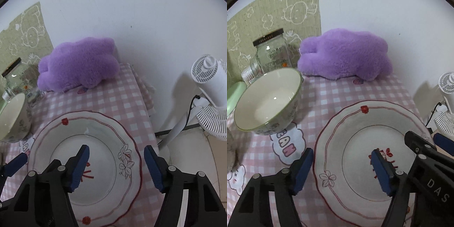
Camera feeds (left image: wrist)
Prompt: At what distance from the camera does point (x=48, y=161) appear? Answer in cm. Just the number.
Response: 14.2

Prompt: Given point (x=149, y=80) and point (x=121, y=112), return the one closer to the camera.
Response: point (x=121, y=112)

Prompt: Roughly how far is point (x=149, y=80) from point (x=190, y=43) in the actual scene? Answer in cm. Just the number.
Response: 22.0

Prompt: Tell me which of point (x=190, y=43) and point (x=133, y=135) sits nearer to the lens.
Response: point (x=133, y=135)

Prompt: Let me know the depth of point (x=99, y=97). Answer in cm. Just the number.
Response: 22.2

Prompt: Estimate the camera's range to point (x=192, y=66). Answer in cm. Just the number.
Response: 21.9

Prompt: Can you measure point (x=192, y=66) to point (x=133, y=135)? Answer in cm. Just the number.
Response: 25.7

